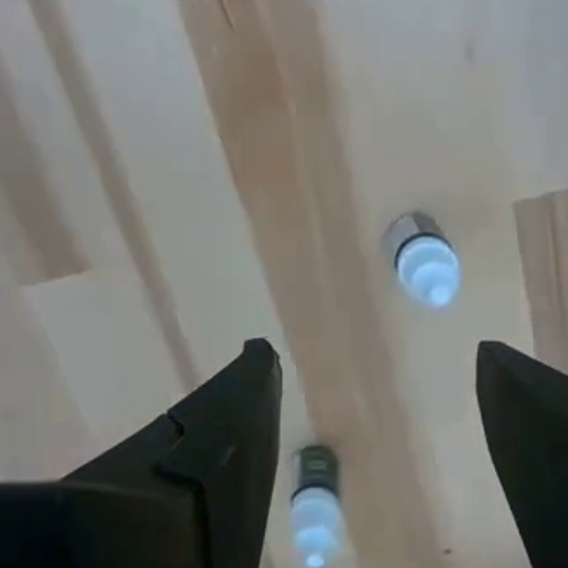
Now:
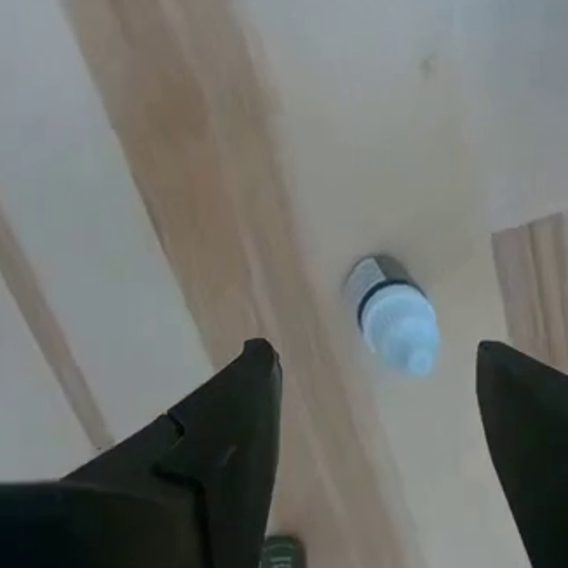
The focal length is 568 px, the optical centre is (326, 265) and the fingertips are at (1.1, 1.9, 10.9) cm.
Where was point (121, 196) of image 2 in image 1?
[210, 157]
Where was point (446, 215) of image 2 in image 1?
[476, 182]
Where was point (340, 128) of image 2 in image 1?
[392, 103]
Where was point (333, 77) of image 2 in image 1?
[389, 59]
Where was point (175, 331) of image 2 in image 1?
[245, 270]
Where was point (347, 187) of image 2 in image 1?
[393, 153]
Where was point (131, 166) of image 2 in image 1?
[221, 136]
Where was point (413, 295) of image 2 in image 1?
[440, 245]
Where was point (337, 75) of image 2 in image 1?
[392, 58]
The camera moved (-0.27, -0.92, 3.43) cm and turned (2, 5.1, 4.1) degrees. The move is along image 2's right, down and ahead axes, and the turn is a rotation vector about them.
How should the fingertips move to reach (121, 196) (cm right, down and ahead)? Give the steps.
In image 1: (210, 157)
Lens distortion: small
With the camera's turn undone = (210, 157) rotated by (-2, -5.1, -4.1) degrees = (150, 186)
Shift in x = 150 - 121 = 29 px
Pixels from centre = 150 - 326 = -176 px
Depth = (focal length * move right - pixels from centre * move ahead) / shift = (568 * (-0.27) - (-176) * 3.43) / 29 = (-153.36 - (-603.68)) / 29 = 450.32 / 29 = 15.5 cm
Right of the camera = (x - centre x) * depth / focal length = (121 - 326) * 15.5 / 568 = -5.6 cm
Down from the camera = (y - centre y) * depth / focal length = (196 - 265) * 15.5 / 568 = -1.9 cm
Offset = (right, down, depth) - fingertips = (-5.6, -1.9, 15.5) - (1.1, 1.9, 10.9) = (-6.7, -3.8, 4.6) cm
Between the fingers? no
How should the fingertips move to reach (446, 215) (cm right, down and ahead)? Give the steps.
In image 1: (476, 182)
Lens distortion: small
With the camera's turn undone = (476, 182) rotated by (-2, -5.1, -4.1) degrees = (417, 195)
Shift in x = 417 - 446 = -29 px
Pixels from centre = 417 - 326 = 91 px
Depth = (focal length * move right - pixels from centre * move ahead) / shift = (568 * (-0.27) - 91 * 3.43) / (-29) = (-153.36 - 312.13) / (-29) = -465.49 / (-29) = 16.1 cm
Right of the camera = (x - centre x) * depth / focal length = (446 - 326) * 16.1 / 568 = 3.4 cm
Down from the camera = (y - centre y) * depth / focal length = (215 - 265) * 16.1 / 568 = -1.4 cm
Offset = (right, down, depth) - fingertips = (3.4, -1.4, 16.1) - (1.1, 1.9, 10.9) = (2.3, -3.3, 5.2) cm
Between the fingers? no
